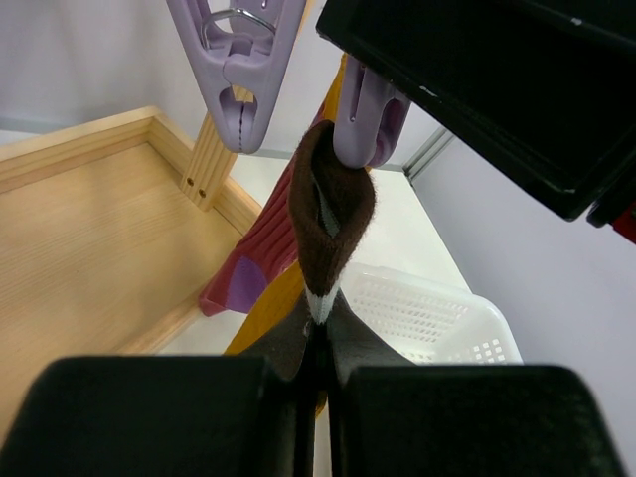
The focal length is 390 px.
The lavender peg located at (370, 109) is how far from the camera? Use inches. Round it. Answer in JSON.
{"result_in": 4}

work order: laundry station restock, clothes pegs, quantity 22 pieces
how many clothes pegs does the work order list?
the work order lists 22 pieces.

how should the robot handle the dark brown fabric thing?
grip it gently and lift it slowly so it doesn't snag or stretch.

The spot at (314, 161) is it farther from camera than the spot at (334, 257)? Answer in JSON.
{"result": true}

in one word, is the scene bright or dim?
bright

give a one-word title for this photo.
laundry

